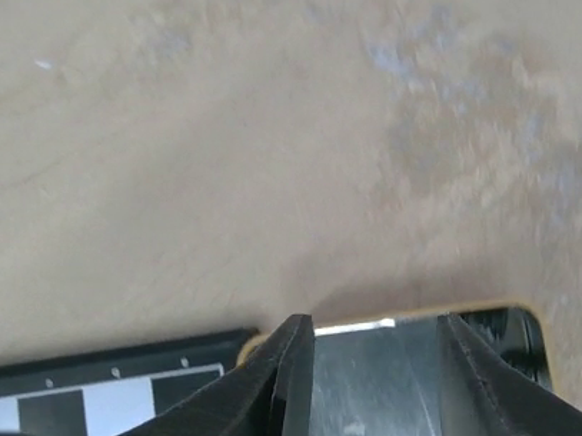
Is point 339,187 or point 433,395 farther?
point 339,187

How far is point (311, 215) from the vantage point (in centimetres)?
28.7

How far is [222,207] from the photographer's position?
0.298 meters

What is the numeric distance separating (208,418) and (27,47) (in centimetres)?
29.9

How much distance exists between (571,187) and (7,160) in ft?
0.883

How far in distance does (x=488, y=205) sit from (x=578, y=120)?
5.5 cm

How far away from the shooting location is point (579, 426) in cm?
7.5

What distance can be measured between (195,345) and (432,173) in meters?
0.129

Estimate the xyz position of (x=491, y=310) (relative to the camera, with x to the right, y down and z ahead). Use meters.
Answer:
(0.084, 0.039, 0.252)

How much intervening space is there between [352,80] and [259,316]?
11.7 centimetres

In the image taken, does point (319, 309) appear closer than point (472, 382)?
No

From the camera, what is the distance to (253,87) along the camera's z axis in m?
0.304

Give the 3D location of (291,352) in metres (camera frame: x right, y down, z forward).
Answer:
(0.000, 0.025, 0.113)

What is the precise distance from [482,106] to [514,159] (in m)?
0.028

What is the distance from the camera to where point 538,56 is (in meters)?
0.274

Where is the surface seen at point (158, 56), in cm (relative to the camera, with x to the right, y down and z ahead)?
(-6.3, -7.7, 31.9)

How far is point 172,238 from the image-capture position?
30.1cm

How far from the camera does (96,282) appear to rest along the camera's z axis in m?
0.307

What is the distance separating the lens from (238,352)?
0.882 feet

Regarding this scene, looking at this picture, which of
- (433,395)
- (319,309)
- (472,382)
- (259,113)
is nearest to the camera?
(472,382)

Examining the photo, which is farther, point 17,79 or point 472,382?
point 17,79

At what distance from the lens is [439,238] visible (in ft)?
0.890

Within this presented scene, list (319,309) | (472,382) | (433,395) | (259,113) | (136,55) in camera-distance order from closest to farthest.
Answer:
(472,382) < (433,395) < (319,309) < (259,113) < (136,55)
